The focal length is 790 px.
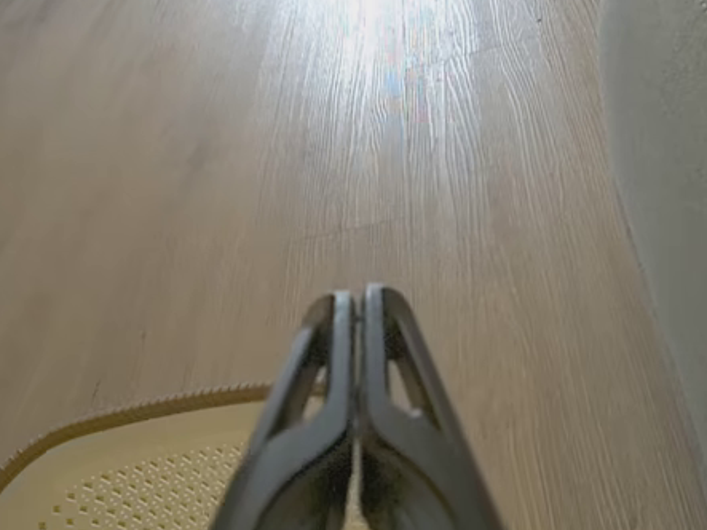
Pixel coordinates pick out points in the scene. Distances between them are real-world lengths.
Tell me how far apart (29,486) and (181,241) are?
1.373ft

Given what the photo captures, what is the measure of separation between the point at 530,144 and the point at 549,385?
0.985ft

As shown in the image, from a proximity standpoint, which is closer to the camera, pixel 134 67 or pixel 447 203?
pixel 447 203

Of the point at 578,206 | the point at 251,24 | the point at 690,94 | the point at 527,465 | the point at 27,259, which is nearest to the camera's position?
the point at 690,94

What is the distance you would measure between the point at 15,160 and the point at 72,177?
0.153m

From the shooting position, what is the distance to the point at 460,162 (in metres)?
0.836

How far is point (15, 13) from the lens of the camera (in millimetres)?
1639

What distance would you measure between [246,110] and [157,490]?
2.073ft

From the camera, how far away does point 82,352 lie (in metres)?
0.811

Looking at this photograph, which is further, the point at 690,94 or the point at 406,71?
the point at 406,71

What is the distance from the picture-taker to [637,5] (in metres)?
0.427

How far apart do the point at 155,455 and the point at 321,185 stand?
0.437m

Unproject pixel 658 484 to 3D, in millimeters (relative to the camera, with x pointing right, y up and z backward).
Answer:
(202, -145, -540)

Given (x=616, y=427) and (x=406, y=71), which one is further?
(x=406, y=71)

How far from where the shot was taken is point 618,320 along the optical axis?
2.096 feet

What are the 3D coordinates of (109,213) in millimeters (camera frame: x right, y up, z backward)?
(-305, 65, -980)

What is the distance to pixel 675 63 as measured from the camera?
37.8 centimetres

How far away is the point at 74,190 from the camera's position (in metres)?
1.042

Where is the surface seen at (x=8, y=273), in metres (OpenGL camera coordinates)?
(-0.418, -0.010, -0.956)

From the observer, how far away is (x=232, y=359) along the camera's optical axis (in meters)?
0.739

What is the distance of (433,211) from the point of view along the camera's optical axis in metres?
0.794

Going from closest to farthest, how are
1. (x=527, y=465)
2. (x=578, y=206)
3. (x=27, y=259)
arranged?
(x=527, y=465) → (x=578, y=206) → (x=27, y=259)

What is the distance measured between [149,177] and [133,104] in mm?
219
